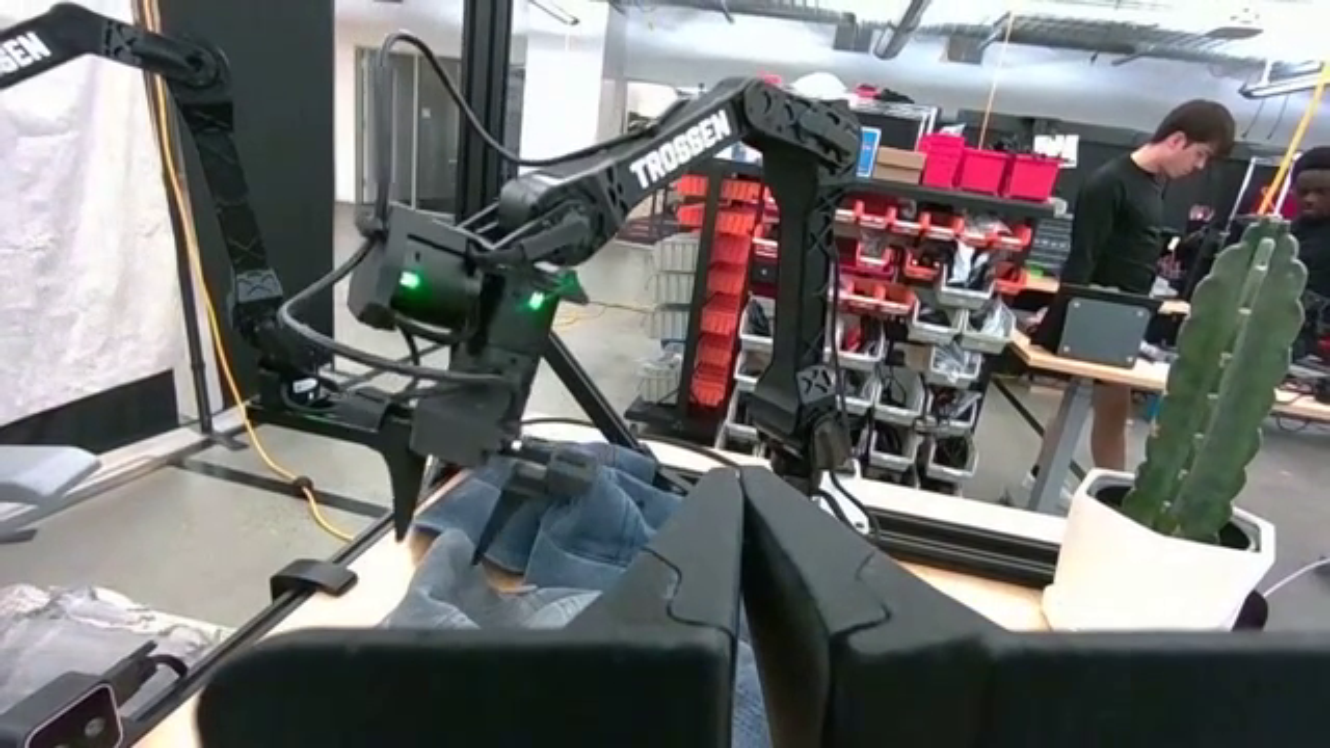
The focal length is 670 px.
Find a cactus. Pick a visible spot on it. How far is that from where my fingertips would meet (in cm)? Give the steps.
Where the fingertips would meet: pixel (732, 492), depth ≈ 10.9 cm
Cactus: pixel (1243, 323), depth ≈ 48.3 cm
Ahead = object depth - fingertip depth = 48.3 - 10.9 = 37.4 cm
Right of the fingertips ≈ 40.8 cm
Down from the fingertips ≈ -5.8 cm
Straight-line distance = sqrt(ahead^2 + right^2 + down^2) = sqrt(37.4^2 + 40.8^2 + (-5.8)^2) = 55.7 cm
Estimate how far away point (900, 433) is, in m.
2.357
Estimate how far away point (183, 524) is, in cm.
189.4
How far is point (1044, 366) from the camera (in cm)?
202.3
